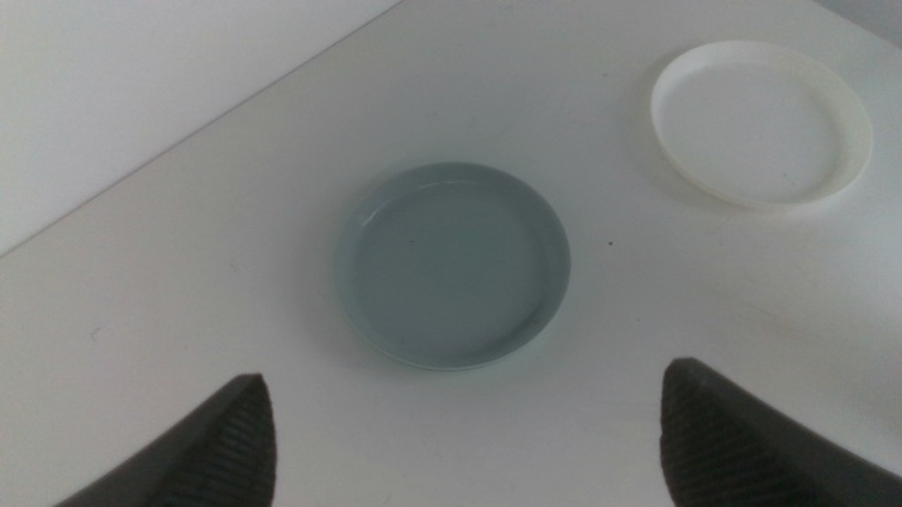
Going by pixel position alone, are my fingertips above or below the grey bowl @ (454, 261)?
below

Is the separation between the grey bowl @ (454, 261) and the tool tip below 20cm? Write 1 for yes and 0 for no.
0

